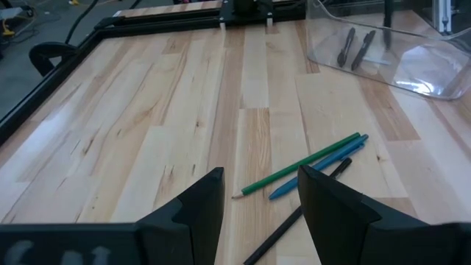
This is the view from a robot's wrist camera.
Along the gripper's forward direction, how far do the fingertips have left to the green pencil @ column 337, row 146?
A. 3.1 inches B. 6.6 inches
B. 6.6 inches
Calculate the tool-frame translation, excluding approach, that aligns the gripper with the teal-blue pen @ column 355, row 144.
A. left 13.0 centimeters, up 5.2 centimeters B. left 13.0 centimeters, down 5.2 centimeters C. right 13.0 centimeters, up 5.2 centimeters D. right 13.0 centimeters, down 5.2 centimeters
D. right 13.0 centimeters, down 5.2 centimeters
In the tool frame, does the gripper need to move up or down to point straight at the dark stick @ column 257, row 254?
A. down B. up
A. down
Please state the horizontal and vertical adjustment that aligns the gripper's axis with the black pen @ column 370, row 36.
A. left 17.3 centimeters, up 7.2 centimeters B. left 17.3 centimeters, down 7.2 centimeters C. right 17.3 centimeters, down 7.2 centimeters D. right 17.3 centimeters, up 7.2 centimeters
D. right 17.3 centimeters, up 7.2 centimeters
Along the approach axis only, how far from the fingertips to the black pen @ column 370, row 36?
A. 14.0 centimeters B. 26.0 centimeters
B. 26.0 centimeters
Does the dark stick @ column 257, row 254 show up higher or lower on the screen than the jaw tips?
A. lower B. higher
A. lower
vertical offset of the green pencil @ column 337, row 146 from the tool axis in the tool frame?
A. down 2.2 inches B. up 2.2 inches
A. down 2.2 inches
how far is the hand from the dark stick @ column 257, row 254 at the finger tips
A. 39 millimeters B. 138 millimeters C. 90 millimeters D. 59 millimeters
B. 138 millimeters
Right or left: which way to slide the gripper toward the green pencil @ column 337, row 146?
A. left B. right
B. right
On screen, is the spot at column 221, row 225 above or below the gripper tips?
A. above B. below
B. below
